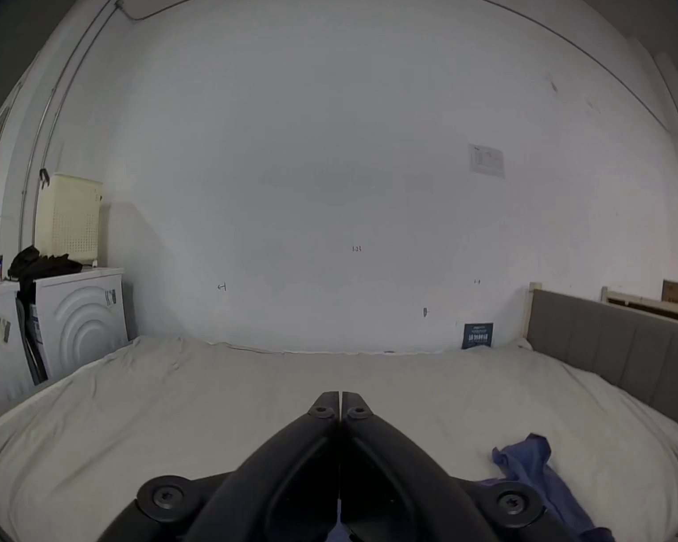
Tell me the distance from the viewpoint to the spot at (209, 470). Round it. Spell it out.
Thirty-five centimetres
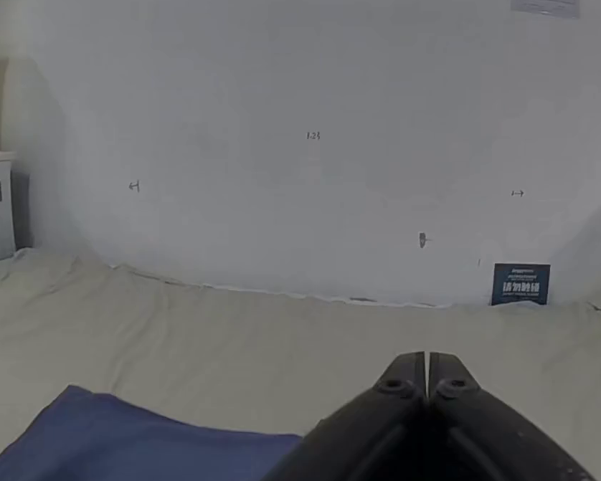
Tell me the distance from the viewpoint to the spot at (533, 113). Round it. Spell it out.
Ninety-nine centimetres
